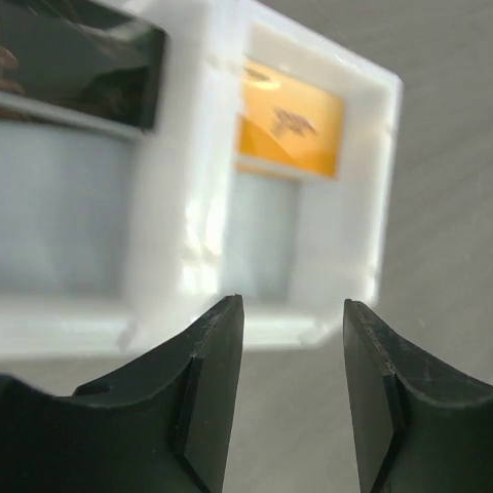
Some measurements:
1. Which side of the image is free of the black credit card seen at column 48, row 63, left or right?
right
2. Split the photo with one vertical cut so the orange card seen at column 290, row 118 and the black credit card seen at column 48, row 63 land in different parts: is the orange card seen at column 290, row 118 in the right or left part?
right
